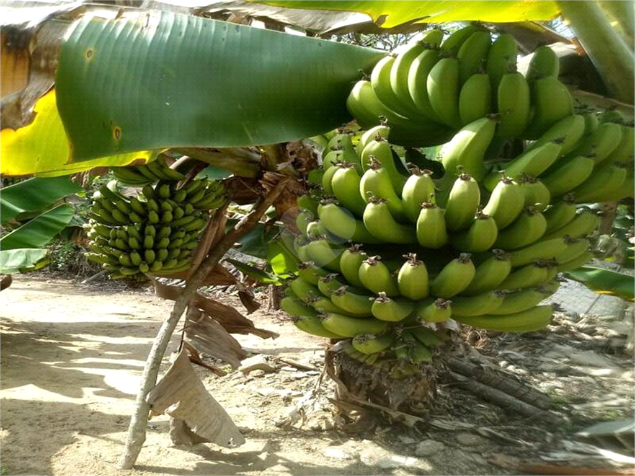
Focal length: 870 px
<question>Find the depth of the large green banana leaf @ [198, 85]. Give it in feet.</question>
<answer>4.4</answer>
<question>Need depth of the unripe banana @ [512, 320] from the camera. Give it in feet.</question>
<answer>4.6</answer>
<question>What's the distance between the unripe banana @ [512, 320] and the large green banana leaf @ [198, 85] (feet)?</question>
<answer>2.0</answer>
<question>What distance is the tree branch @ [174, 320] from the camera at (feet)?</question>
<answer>6.4</answer>
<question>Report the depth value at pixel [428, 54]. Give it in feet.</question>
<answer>4.5</answer>
